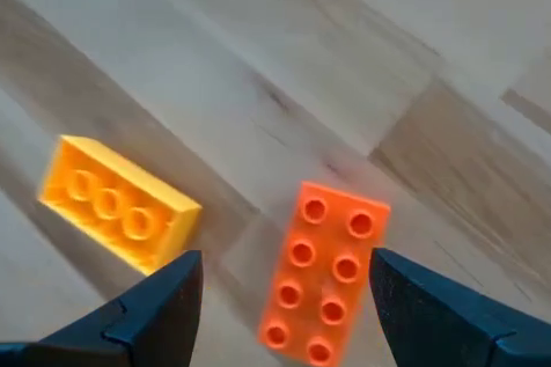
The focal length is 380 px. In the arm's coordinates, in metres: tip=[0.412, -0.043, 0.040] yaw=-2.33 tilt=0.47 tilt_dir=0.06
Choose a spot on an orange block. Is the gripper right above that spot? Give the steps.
Orange block: pixel (338, 221)
Where the gripper would land: (307, 251)
Offset right in the image ~ 0.010 m
Offset up in the image ~ 0.010 m
Image right, in the arm's axes = (cos(yaw), sin(yaw)) = (cos(-2.33), sin(-2.33)) = (-0.688, -0.725)
Image up, in the arm's axes = (-sin(yaw), cos(yaw)) = (0.725, -0.688)
Move = offset right * image right + offset up * image up = 0.010 * (-0.688, -0.725) + 0.010 * (0.725, -0.688) = (0.000, -0.014) m
Goal = tip + move = (0.412, -0.043) + (0.000, -0.014) = (0.412, -0.057) m
Length of the move = sqrt(0.000**2 + (-0.014)**2) = 0.014 m
Lined up (within 0.02 m)? 0.014 < 0.02, so yes
